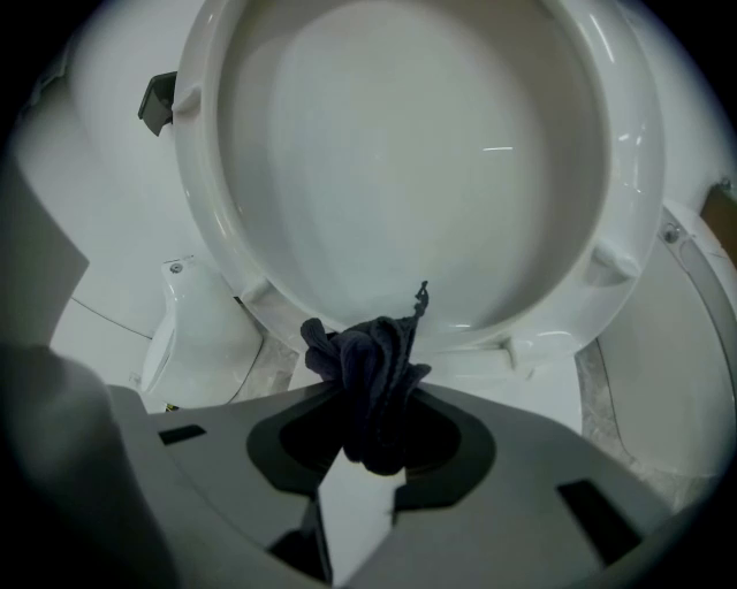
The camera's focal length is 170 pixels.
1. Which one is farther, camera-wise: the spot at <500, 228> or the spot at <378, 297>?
Comparing the spot at <378, 297> and the spot at <500, 228>, the more distant object is the spot at <378, 297>.
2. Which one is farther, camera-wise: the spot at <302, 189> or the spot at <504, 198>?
Comparing the spot at <504, 198> and the spot at <302, 189>, the more distant object is the spot at <302, 189>.
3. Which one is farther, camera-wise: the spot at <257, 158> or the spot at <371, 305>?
Comparing the spot at <371, 305> and the spot at <257, 158>, the more distant object is the spot at <371, 305>.
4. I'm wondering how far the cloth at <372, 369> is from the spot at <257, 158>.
The Euclidean distance from the spot at <257, 158> to the cloth at <372, 369> measures 7.0 inches.
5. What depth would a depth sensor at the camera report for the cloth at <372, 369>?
From where the picture was taken, the cloth at <372, 369> is about 3.5 inches away.
